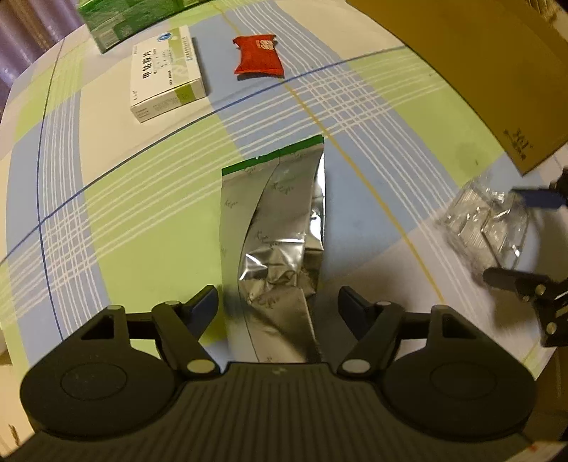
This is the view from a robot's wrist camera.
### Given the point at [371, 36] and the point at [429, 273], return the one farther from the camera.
The point at [371, 36].

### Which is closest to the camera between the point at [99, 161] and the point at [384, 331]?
The point at [384, 331].

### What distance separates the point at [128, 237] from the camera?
~154 mm.

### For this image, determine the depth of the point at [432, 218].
~162 mm.

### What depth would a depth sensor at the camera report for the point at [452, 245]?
~157 mm.

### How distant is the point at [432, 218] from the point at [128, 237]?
~209 mm.

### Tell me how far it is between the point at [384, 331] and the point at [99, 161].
~230 mm.

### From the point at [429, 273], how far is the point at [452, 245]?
~29 mm.

